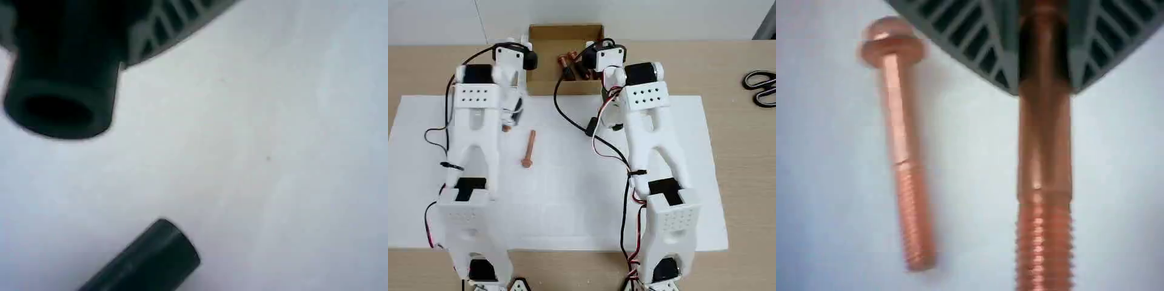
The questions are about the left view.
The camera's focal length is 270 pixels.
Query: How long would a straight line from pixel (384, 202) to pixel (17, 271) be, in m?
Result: Around 0.321 meters, point to point.
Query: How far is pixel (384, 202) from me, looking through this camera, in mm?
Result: Somewhere near 224 millimeters.
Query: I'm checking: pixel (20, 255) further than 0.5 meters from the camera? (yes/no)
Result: no
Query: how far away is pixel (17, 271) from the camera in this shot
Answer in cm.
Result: That's 24.7 centimeters.
